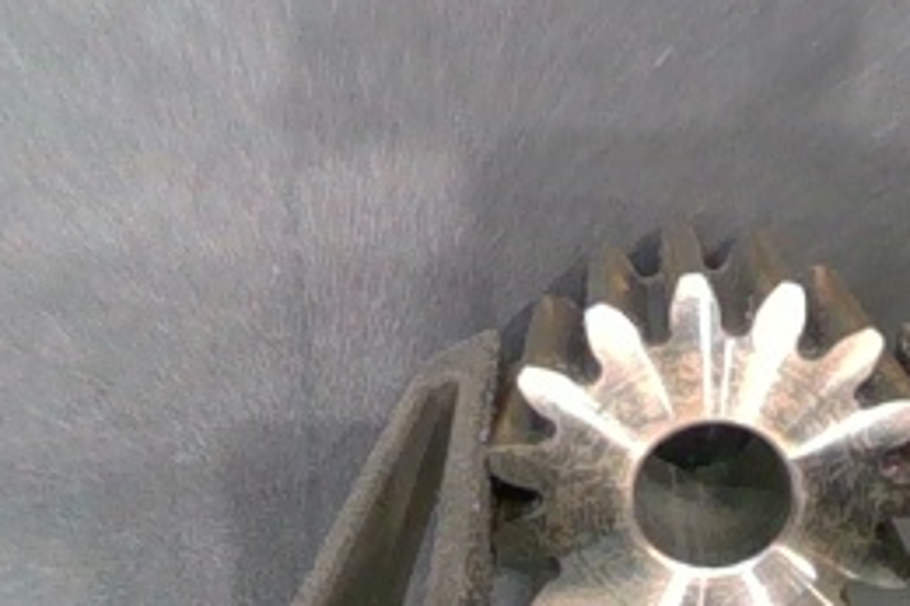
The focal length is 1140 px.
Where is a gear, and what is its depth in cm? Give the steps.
Pixel: (712, 471)
Edges: (541, 420), (898, 543)
Span in the image = sqrt((898 - 541)**2 + (543 - 420)**2) = 378 px
Actual span ~ 3.6 cm
Distance from the camera = focal length * actual span / span in the image = 1140 * 3.6 / 378 = 10.9 cm
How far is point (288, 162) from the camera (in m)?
0.118
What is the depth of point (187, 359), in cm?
12.7
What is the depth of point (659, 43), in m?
0.112
